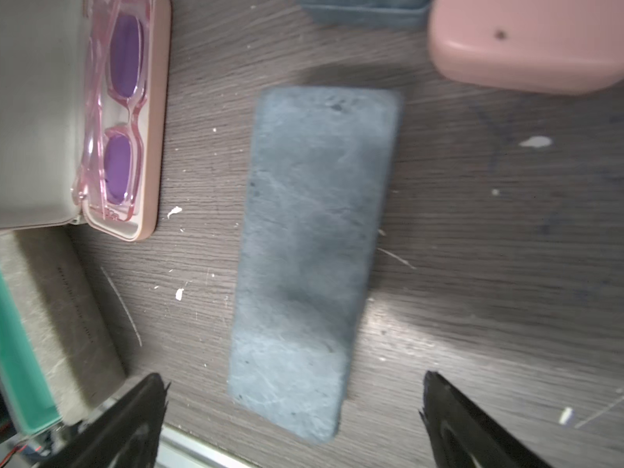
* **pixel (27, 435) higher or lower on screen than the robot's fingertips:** lower
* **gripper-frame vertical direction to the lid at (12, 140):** up
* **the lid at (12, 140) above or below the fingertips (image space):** above
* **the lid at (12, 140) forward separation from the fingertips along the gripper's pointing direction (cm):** 11.7
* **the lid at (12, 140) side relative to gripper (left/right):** left
